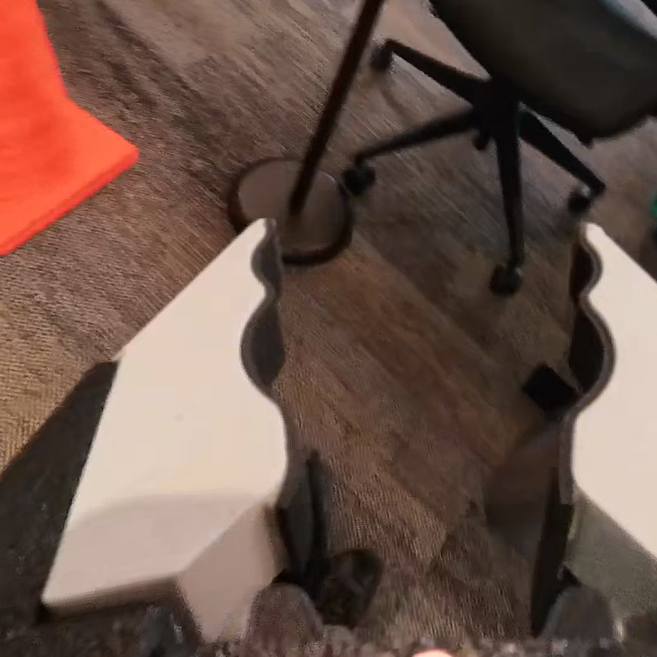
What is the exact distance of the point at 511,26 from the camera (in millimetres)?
890

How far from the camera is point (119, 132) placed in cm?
114.3

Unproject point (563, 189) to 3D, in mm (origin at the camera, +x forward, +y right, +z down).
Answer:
(1424, 621, -372)

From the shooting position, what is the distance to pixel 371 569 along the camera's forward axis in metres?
0.906

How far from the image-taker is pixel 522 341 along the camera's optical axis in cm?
118.0

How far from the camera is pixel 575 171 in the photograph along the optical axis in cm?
128.3

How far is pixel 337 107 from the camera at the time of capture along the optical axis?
35.94 inches

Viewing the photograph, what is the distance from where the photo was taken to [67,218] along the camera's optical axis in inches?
41.02

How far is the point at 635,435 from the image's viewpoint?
0.242 feet

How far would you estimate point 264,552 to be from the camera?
7.4 centimetres

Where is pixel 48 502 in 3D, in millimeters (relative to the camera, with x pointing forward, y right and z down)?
(78, -31, 19)
